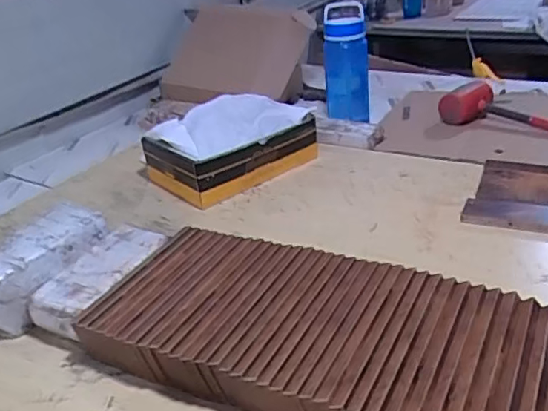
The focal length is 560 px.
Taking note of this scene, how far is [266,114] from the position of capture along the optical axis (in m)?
1.215

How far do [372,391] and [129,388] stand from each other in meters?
0.304

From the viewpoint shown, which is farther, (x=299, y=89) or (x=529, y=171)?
(x=299, y=89)

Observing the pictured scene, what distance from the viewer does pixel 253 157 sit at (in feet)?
3.699

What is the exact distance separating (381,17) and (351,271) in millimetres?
1827

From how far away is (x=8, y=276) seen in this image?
78.2cm

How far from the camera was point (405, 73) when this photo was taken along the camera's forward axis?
1.872m

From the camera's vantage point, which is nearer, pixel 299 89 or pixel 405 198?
pixel 405 198

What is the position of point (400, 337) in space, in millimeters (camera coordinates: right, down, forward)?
(142, 148, 629)

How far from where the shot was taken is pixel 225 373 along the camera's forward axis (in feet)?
2.002

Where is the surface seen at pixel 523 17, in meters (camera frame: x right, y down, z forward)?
(0.953, -0.719, 2.165)

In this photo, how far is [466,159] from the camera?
116.5 cm

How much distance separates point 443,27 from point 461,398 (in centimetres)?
214.9

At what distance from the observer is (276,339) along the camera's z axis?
0.646 metres

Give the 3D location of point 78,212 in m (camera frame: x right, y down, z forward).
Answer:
(-0.309, 0.011, 0.893)

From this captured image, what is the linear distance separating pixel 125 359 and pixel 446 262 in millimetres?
482

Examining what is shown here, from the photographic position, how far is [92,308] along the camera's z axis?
2.417ft

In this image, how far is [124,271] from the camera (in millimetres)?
819

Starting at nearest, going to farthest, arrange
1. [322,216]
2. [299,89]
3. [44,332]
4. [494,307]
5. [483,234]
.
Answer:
[494,307] < [44,332] < [483,234] < [322,216] < [299,89]

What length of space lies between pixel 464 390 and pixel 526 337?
11.2 cm

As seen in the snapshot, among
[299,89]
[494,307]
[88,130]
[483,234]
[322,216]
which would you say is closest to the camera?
[494,307]

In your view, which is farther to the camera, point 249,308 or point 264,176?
point 264,176

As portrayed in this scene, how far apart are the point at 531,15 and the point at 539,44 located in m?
0.227
